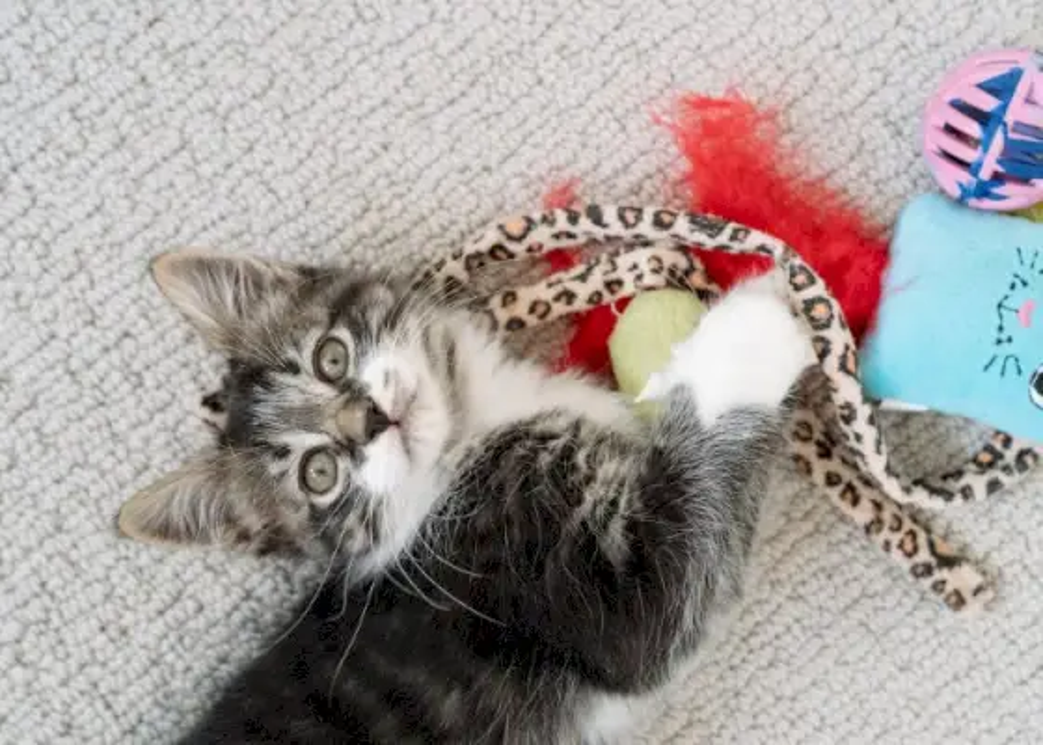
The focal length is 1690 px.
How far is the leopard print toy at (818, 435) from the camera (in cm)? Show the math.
Endpoints: (436, 259), (991, 595)
Actual size ≈ 18.7 cm
Size in the image = √((991 - 436)² + (595 - 259)²) = 649 px
Distance = focal length · actual size / size in the image = 1690 · 18.7 / 649 = 48.7 cm
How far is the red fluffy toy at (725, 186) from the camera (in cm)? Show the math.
Endpoints: (575, 317), (875, 315)
Actual size ≈ 8.6 cm
Size in the image = √((875 - 575)² + (317 - 315)²) = 300 px
Distance = focal length · actual size / size in the image = 1690 · 8.6 / 300 = 48.4 cm
